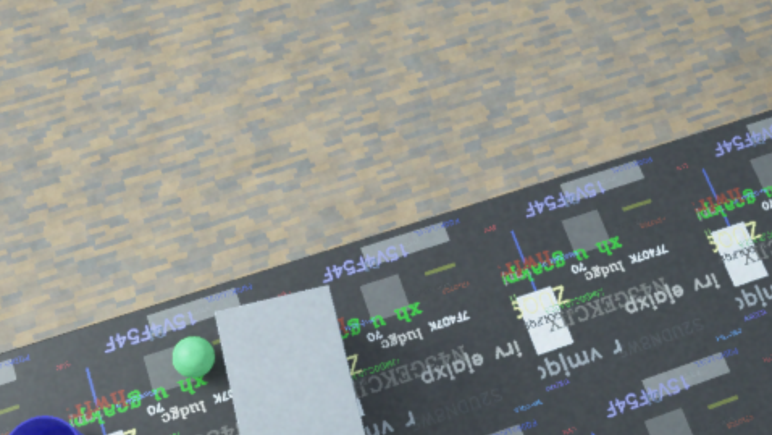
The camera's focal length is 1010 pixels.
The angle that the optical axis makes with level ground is 70°.
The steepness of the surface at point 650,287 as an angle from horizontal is 0°.
